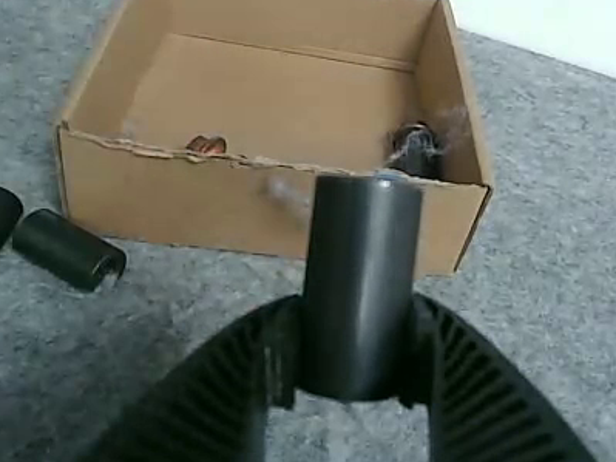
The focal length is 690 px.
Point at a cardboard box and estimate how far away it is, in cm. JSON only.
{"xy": [300, 65], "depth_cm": 37.6}
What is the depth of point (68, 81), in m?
0.326
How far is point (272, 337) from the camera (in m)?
0.112
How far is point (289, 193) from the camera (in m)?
0.248
